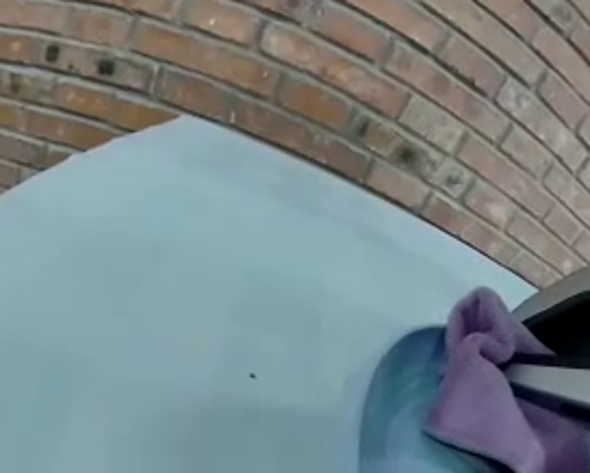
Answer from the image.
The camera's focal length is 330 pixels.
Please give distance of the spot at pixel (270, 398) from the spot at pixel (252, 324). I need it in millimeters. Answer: 47
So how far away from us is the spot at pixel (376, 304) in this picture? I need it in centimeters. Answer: 24.3
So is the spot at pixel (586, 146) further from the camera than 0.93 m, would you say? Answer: no
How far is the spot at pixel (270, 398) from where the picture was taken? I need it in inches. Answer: 5.3
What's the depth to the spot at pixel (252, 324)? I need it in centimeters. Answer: 17.3
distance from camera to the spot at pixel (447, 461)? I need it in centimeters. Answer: 11.4
